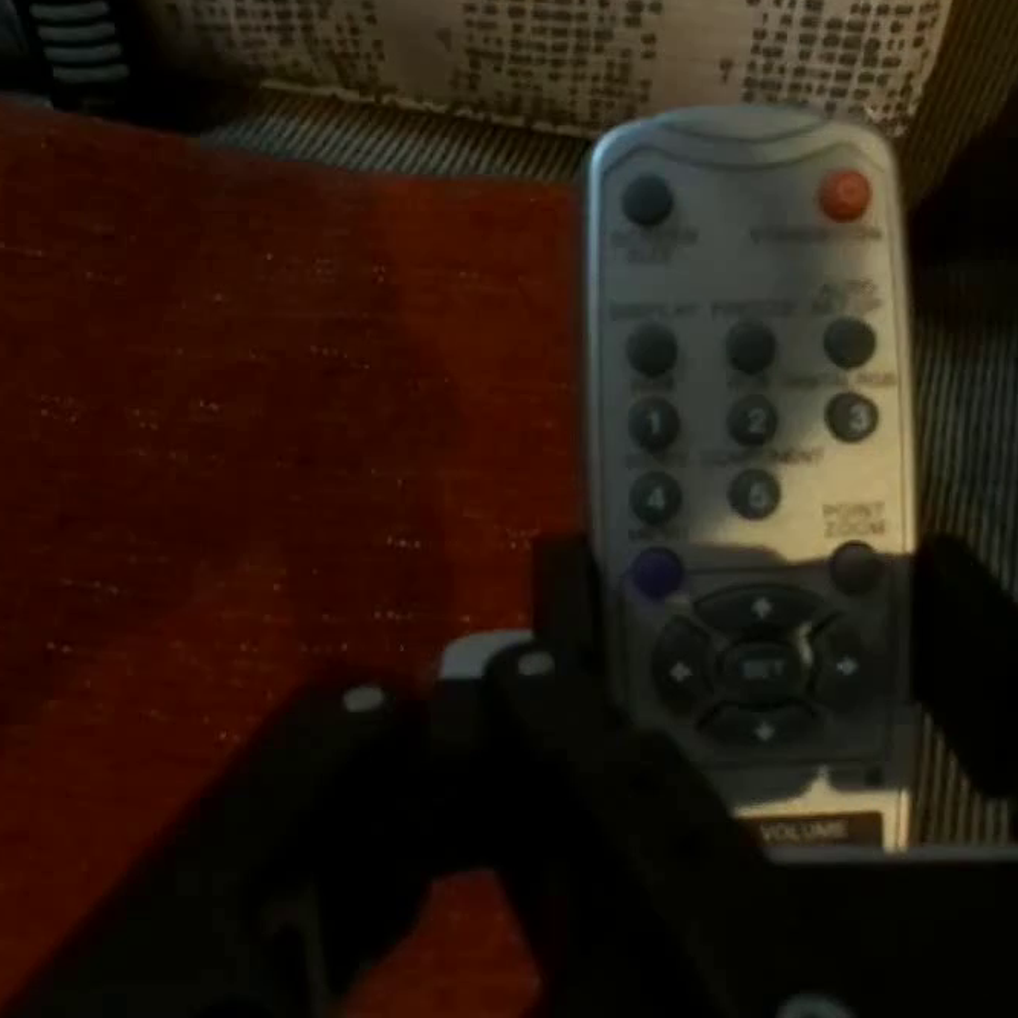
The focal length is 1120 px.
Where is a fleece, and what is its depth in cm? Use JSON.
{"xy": [25, 451], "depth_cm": 36.2}
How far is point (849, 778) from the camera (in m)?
0.156
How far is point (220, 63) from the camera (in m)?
0.500
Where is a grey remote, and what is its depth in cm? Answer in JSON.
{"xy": [749, 271], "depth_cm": 15.5}
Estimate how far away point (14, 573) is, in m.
0.348
